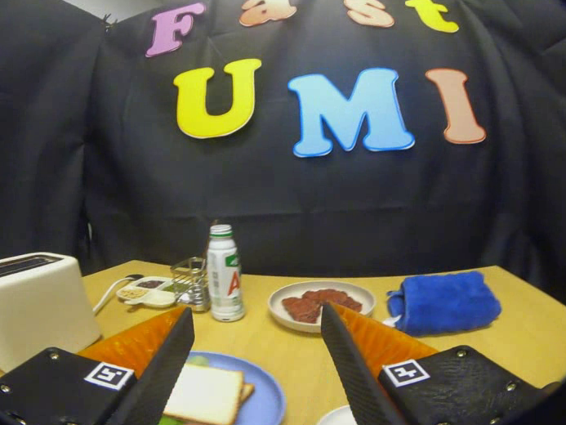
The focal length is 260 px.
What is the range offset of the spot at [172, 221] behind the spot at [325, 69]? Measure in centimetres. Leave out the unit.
10.9
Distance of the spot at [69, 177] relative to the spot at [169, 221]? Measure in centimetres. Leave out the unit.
48.7
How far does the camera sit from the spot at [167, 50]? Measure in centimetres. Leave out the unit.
77.5
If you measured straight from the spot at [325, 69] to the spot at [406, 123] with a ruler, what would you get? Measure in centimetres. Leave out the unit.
30.5
